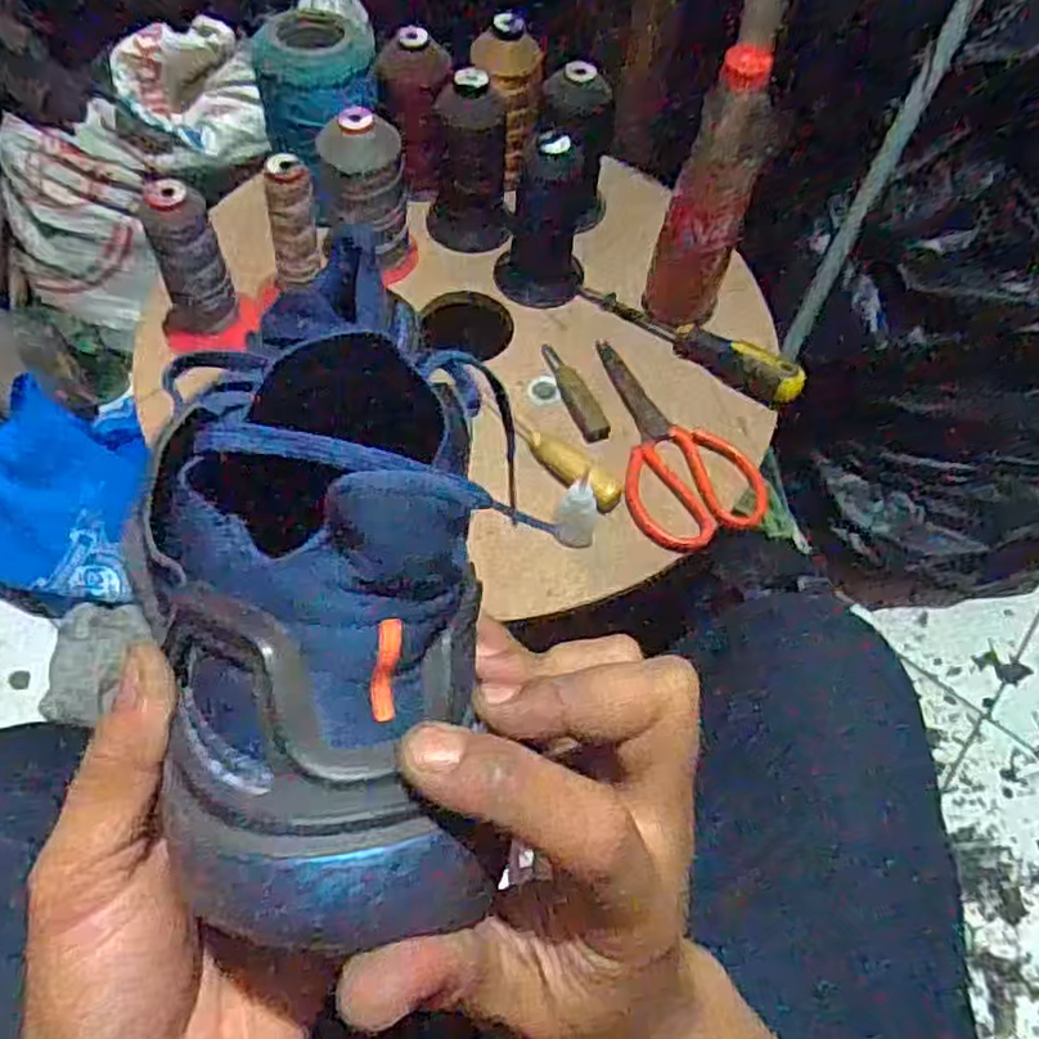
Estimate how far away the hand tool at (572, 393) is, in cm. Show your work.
Opposite edges: (549, 345), (602, 440)
Actual size across the view: about 9.0 cm
Size in the image = sqrt((602 - 549)^2 + (440 - 345)^2) = 109 px
Focal length: about 830 px
Depth = focal length * actual size / size in the image = 830 * 9.0 / 109 = 68.5 cm
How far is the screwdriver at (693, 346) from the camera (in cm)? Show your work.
Opposite edges: (584, 287), (795, 400)
Actual size across the view: about 20.4 cm
Size in the image = sqrt((795 - 584)^2 + (400 - 287)^2) = 239 px
Depth = focal length * actual size / size in the image = 830 * 20.4 / 239 = 70.8 cm
